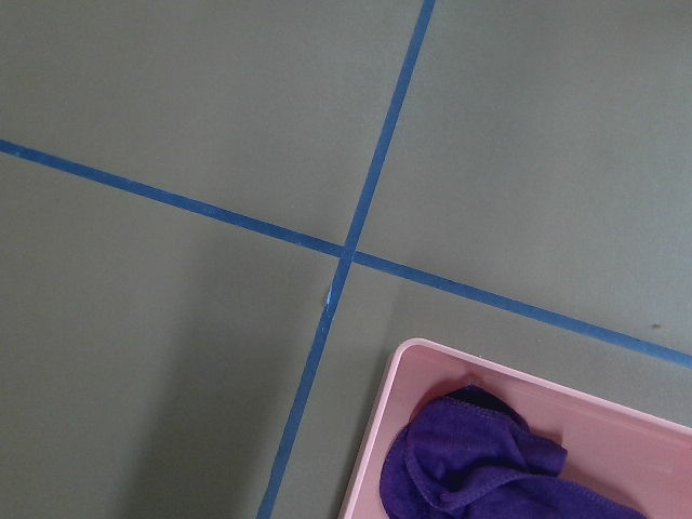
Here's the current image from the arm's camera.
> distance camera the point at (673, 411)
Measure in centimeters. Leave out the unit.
39.9
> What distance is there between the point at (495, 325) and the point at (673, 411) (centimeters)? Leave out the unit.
15.6
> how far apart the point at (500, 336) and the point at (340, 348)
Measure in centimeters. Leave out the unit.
13.0
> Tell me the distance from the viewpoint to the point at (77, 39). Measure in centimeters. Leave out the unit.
43.2
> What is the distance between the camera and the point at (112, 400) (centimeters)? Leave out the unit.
39.0
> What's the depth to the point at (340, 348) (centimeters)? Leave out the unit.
40.0
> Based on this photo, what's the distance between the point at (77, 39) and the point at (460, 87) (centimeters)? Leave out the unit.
33.4
